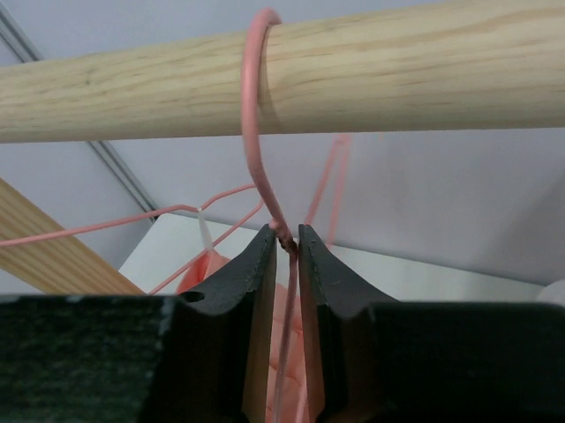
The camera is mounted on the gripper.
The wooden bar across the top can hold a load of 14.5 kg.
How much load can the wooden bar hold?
14.5 kg
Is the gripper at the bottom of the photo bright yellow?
No, the gripper is black.
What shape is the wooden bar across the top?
It is a long, round cylinder.
Is the spot at pixel (x=250, y=106) at a shallower depth than the spot at (x=132, y=200)? True or false?
true
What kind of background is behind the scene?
Behind the scene is a plain, pale greyish wall.
